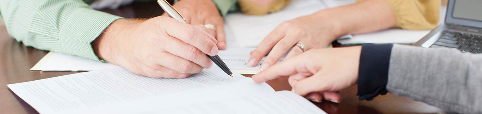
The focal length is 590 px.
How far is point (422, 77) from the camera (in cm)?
91.7
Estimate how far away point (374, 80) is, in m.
0.945
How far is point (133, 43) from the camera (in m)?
1.135
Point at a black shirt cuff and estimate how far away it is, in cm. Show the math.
Position in the image: (373, 70)
Edge pixels: (368, 99), (378, 44)
Size in the image = sqrt((378 - 368)^2 + (99 - 44)^2) = 56 px
Physical size: about 9.0 cm
Distance from the camera = focal length * physical size / size in the image = 590 * 9.0 / 56 = 94.8 cm
